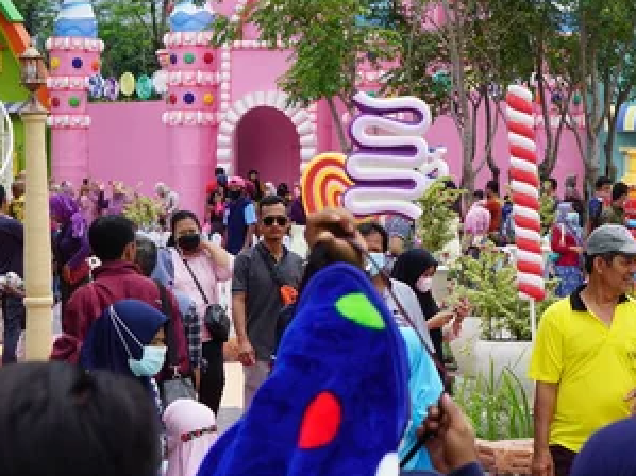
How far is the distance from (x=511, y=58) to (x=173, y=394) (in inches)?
912

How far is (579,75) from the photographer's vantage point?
29.3 meters

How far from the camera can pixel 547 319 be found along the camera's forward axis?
7.10 metres

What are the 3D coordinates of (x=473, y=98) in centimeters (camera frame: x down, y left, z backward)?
(-237, -264, -3226)

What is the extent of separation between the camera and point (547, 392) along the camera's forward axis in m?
7.09

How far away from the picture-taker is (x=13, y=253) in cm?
1571

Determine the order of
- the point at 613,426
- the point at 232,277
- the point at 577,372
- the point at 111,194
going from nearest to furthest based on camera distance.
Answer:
the point at 613,426, the point at 577,372, the point at 232,277, the point at 111,194

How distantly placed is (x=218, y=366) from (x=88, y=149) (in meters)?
33.1

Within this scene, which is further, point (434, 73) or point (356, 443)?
point (434, 73)

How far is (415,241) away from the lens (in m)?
17.8

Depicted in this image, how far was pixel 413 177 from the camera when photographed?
1526cm

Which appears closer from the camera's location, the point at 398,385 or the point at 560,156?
the point at 398,385

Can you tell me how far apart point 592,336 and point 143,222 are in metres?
21.1

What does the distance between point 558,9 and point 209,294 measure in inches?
775

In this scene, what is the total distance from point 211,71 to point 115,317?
3341 cm

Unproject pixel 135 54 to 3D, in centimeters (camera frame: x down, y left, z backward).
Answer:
(-657, 652, -6862)

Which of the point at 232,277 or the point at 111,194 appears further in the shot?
the point at 111,194

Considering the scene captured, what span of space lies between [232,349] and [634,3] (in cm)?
1340

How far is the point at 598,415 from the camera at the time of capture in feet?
23.0

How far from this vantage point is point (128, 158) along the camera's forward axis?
143 feet

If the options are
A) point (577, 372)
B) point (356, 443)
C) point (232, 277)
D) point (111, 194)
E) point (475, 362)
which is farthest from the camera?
point (111, 194)

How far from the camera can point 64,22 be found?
42.7 m

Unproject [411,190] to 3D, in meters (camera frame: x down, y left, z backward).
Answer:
(-0.39, -0.75, -15.29)
